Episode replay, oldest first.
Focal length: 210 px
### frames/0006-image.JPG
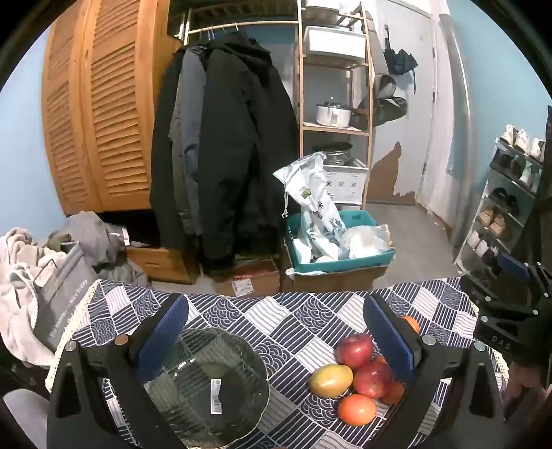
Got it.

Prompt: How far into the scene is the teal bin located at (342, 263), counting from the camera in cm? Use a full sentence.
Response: The depth at the teal bin located at (342, 263) is 62.0 cm.

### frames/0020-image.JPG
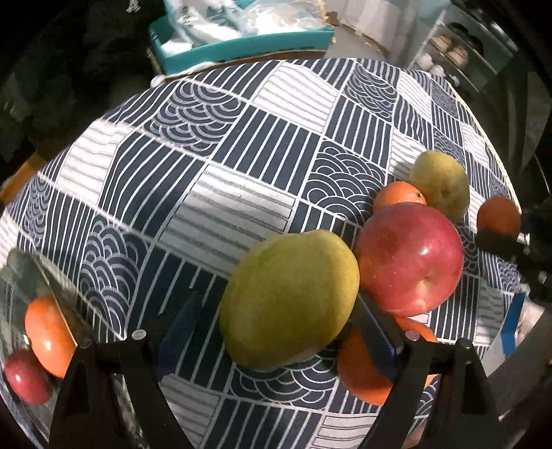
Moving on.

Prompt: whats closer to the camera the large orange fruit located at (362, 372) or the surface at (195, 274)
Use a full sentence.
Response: Measured from the camera, the closer of the large orange fruit located at (362, 372) and the surface at (195, 274) is the large orange fruit located at (362, 372).

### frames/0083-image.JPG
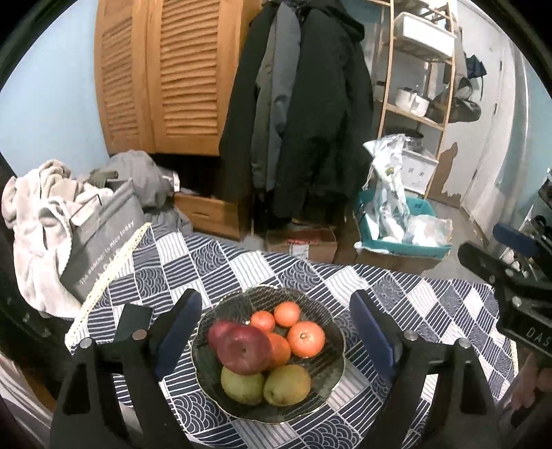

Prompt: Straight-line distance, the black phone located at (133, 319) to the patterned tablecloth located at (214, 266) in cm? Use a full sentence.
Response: Going straight from the black phone located at (133, 319) to the patterned tablecloth located at (214, 266) covers 21.7 cm.

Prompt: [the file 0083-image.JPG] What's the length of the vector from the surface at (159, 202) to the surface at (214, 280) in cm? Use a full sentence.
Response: Measured in 3D, the distance from the surface at (159, 202) to the surface at (214, 280) is 51.5 cm.

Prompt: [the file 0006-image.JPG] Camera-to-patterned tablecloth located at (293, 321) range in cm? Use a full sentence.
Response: Seen from the camera, the patterned tablecloth located at (293, 321) lies at a depth of 41.8 cm.

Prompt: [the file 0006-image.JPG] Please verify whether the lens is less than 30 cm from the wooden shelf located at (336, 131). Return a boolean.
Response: False

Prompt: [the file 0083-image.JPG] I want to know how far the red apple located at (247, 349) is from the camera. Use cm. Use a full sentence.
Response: The red apple located at (247, 349) lies at roughly 23.4 cm from the camera.

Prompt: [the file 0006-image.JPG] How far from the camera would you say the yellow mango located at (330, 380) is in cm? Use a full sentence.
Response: Measured from the camera, the yellow mango located at (330, 380) is 27.3 cm away.

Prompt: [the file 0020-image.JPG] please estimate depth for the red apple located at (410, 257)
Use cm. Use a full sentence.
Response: Seen from the camera, the red apple located at (410, 257) lies at a depth of 9.3 cm.

